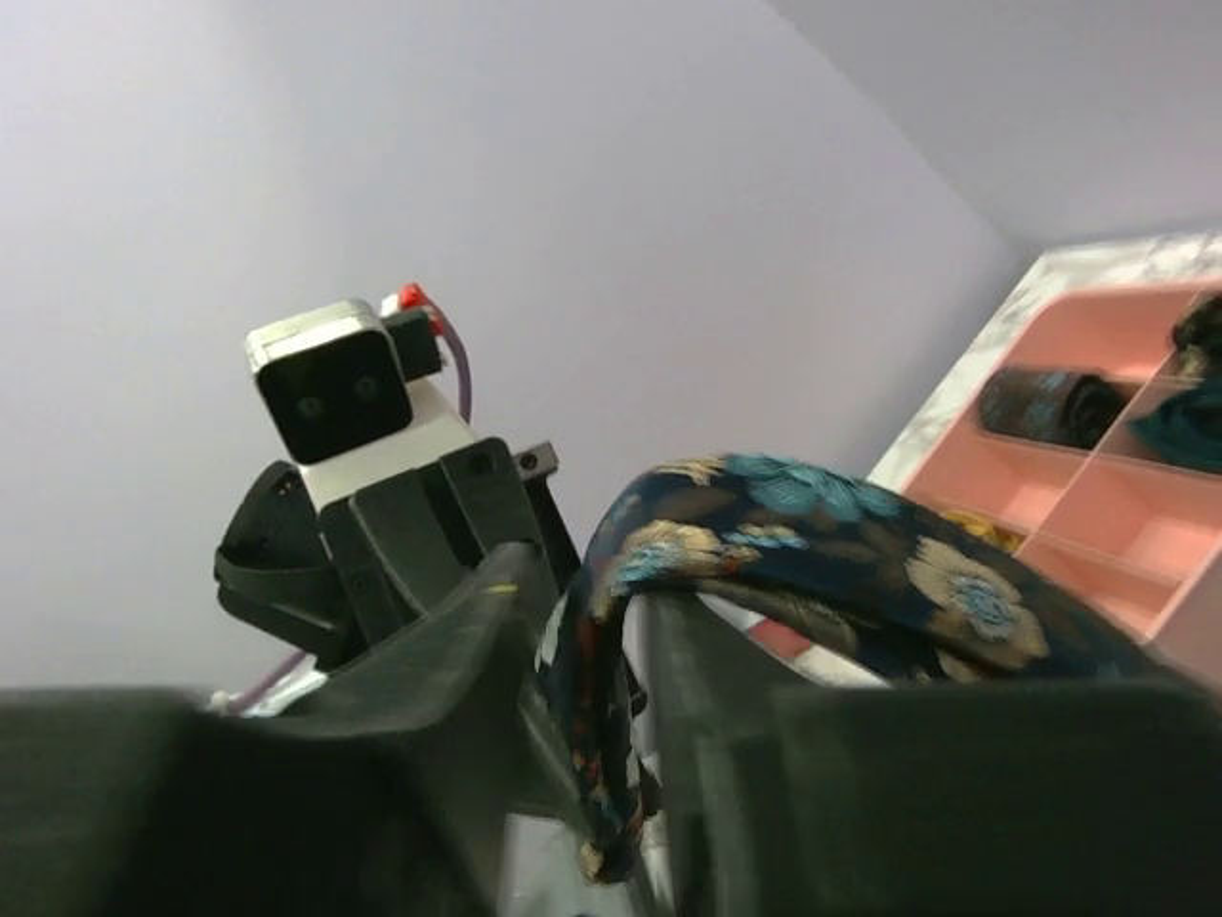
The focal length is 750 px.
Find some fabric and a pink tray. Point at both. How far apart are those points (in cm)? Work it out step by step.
Fabric: pixel (1041, 405), depth ≈ 49.2 cm
Pink tray: pixel (1121, 526), depth ≈ 45.9 cm
Offset in the image plane ≈ 8.3 cm
Depth offset = 49.2 - 45.9 = 3.3 cm
Distance = √(offset in the image plane² + depth offset²) = √(8.3² + 3.3²) = 8.9 cm
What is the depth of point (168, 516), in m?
0.676
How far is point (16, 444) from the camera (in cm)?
63.5
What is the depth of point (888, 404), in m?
0.803
